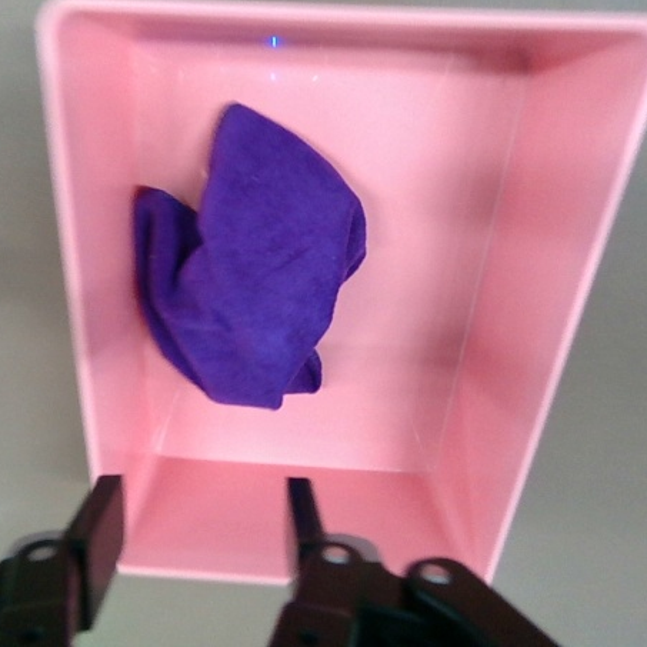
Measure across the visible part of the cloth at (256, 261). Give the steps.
Physical span ≈ 16.1 cm
Endpoints: (163, 354), (341, 177)
Span in the image = √((341 − 163)² + (354 − 177)²) = 251 px
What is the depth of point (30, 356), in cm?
40.1
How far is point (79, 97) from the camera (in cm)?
24.5
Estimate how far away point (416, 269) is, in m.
0.356
